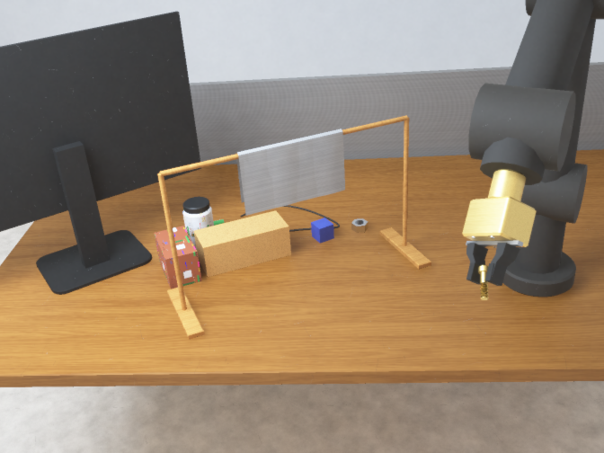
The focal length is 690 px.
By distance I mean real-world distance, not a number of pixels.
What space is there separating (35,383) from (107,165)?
46.6cm

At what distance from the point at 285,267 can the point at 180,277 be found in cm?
25.4

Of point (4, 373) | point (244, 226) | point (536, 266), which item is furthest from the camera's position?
point (244, 226)

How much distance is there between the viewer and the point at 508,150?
91.1cm

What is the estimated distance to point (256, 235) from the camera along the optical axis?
4.662 feet

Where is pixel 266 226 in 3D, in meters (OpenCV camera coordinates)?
(-0.075, 0.001, 1.443)

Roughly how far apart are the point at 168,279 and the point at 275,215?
0.881 ft

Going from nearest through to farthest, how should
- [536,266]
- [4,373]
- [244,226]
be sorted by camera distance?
[4,373], [536,266], [244,226]

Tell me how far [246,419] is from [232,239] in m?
0.89

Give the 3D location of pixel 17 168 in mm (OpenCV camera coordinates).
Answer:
(-552, -112, 1323)

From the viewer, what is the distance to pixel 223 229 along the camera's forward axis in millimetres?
1444

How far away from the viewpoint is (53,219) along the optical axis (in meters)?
1.68

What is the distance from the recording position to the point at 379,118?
1.84 m

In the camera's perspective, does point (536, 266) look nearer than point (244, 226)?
Yes

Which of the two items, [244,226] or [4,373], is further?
[244,226]

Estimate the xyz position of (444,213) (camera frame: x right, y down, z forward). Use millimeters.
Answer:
(328, -30, 1595)

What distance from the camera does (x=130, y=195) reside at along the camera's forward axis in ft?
5.83

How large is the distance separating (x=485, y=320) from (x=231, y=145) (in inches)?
36.30

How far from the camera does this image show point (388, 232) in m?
1.51

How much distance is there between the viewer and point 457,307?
128.4 cm

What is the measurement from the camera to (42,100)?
1.30 metres

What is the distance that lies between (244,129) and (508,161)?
106.9cm

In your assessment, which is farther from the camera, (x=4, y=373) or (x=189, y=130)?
(x=189, y=130)
